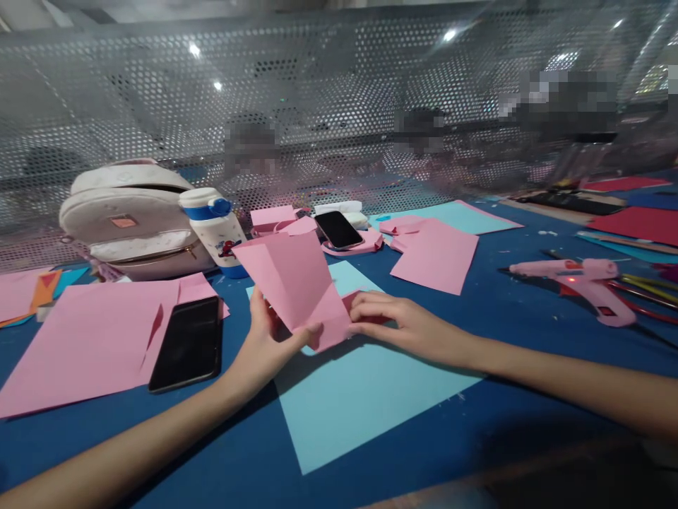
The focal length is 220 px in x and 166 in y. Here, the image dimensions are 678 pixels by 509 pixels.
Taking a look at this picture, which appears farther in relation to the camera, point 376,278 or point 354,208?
point 354,208

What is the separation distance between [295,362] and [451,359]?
0.557 ft

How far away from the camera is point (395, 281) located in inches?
15.58

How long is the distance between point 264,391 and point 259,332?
8.4cm

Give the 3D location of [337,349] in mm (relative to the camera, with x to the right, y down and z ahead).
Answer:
(-3, 159, 285)

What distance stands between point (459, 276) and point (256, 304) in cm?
33.8

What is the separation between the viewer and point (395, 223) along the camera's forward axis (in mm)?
511

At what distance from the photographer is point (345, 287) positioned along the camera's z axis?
382 mm

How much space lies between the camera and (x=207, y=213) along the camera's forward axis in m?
0.313

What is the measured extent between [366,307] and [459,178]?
82.6cm

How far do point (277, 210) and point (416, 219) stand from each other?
0.329m

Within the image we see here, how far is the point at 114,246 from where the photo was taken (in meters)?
0.324

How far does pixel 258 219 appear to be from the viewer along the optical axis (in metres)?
0.512

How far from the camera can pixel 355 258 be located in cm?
46.9

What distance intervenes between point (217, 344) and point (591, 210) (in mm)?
993

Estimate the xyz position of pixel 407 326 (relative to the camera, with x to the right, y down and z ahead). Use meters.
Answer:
(0.068, 0.095, 0.234)

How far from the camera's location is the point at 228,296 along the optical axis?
0.390 m

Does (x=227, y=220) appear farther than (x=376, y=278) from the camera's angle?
No

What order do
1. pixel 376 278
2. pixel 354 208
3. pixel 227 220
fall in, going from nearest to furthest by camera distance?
pixel 227 220 → pixel 376 278 → pixel 354 208

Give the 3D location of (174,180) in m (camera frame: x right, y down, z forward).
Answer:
(-0.287, -0.172, 0.346)

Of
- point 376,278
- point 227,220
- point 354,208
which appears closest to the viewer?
point 227,220

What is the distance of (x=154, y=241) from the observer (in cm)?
34.5
